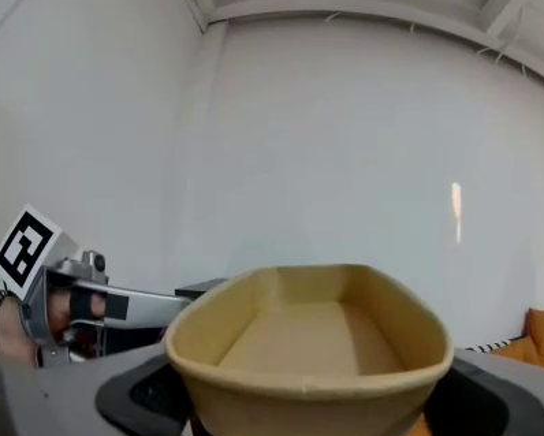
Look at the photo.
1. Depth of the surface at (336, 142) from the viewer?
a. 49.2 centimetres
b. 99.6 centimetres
b
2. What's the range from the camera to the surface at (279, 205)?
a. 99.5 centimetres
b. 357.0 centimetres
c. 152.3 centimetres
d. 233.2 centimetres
a
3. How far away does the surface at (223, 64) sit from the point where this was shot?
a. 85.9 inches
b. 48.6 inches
b
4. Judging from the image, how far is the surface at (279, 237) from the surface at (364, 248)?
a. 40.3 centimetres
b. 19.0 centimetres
a
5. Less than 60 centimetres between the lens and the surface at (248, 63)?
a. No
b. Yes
a
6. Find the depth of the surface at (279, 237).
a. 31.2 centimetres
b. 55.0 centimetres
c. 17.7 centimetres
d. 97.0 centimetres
d
